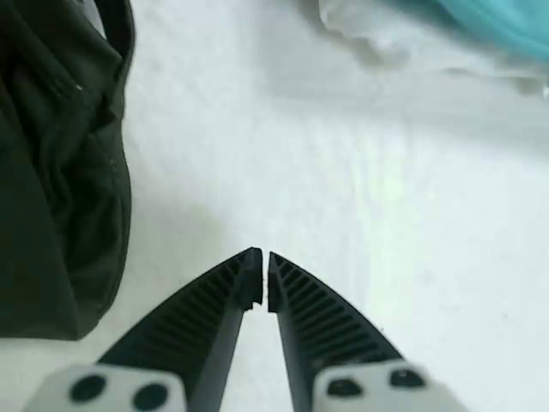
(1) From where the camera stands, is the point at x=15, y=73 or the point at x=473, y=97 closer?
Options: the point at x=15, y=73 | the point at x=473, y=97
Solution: the point at x=15, y=73
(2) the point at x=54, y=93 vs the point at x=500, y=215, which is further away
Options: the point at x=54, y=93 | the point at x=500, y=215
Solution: the point at x=500, y=215
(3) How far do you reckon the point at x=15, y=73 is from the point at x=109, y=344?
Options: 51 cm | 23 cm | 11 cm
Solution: 11 cm
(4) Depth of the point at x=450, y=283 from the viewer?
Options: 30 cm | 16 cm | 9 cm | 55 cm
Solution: 16 cm
